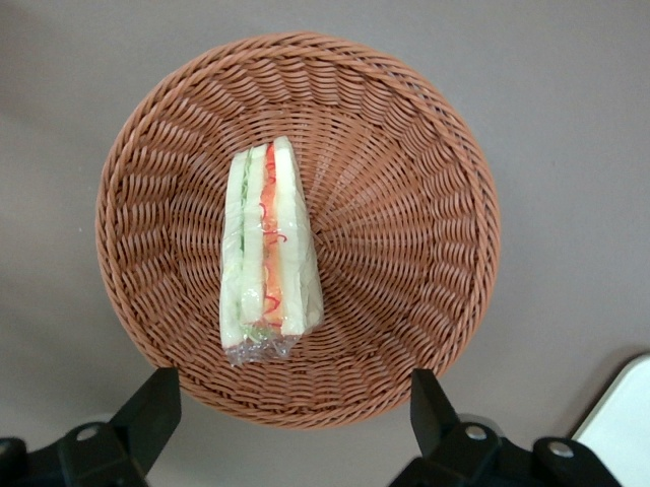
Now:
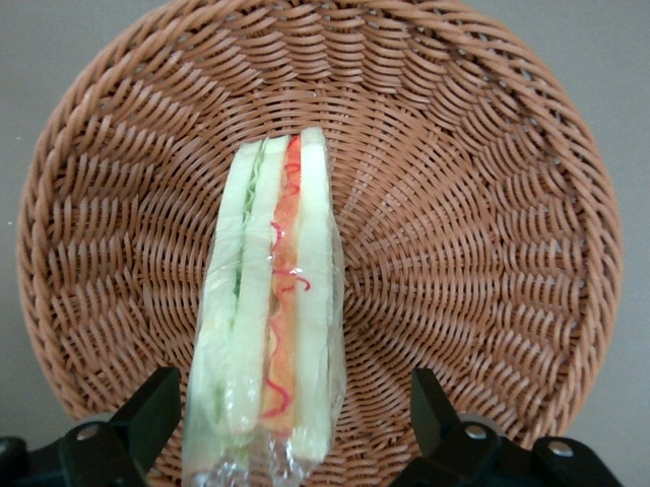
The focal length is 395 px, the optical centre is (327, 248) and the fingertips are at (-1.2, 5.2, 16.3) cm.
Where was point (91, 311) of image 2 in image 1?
[147, 282]
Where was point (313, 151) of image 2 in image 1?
[282, 153]
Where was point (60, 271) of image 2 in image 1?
[125, 255]
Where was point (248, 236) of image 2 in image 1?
[246, 213]
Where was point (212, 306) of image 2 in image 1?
[228, 257]
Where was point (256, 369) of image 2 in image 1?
[258, 286]
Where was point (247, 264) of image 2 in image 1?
[246, 230]
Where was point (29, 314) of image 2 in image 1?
[108, 285]
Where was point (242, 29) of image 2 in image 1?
[225, 79]
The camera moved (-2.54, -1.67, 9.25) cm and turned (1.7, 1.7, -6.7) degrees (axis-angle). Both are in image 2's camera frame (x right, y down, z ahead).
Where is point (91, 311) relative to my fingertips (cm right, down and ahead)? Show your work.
Match in image 1: (147, 282)
Lens distortion: small
Corrected for the turn = (147, 282) rotated by (-1.7, -1.7, 6.7) degrees = (129, 272)
Parallax in y = 272 - 311 = -39 px
Pixels from centre = 272 - 248 = 24 px
Depth = (focal length · move down - pixels from centre · move ahead) / parallax = (395 · (-1.67) - 24 · 9.25) / (-39) = (-659.65 - 222) / (-39) = -881.65 / (-39) = 22.6 cm
Right of the camera = (x - centre x) · depth / focal length = (91 - 327) · 22.6 / 395 = -13.5 cm
Down from the camera = (y - centre y) · depth / focal length = (311 - 248) · 22.6 / 395 = 3.6 cm
Offset = (right, down, depth) - fingertips = (-13.5, 3.6, 22.6) - (-1.2, 5.2, 16.3) = (-12.3, -1.6, 6.3) cm
Between the fingers? no
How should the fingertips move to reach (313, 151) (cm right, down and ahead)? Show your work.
Match in image 1: (282, 153)
Lens distortion: small
Corrected for the turn = (282, 153) rotated by (-1.7, -1.7, 6.7) degrees = (281, 160)
Parallax in x = 281 - 313 = -32 px
Pixels from centre = 281 - 327 = -46 px
Depth = (focal length · move right - pixels from centre · move ahead) / parallax = (395 · (-2.54) - (-46) · 9.25) / (-32) = (-1003.3 - (-425.5)) / (-32) = -577.8 / (-32) = 18.1 cm
Right of the camera = (x - centre x) · depth / focal length = (313 - 327) · 18.1 / 395 = -0.6 cm
Down from the camera = (y - centre y) · depth / focal length = (151 - 248) · 18.1 / 395 = -4.4 cm
Offset = (right, down, depth) - fingertips = (-0.6, -4.4, 18.1) - (-1.2, 5.2, 16.3) = (0.6, -9.6, 1.8) cm
Between the fingers? no
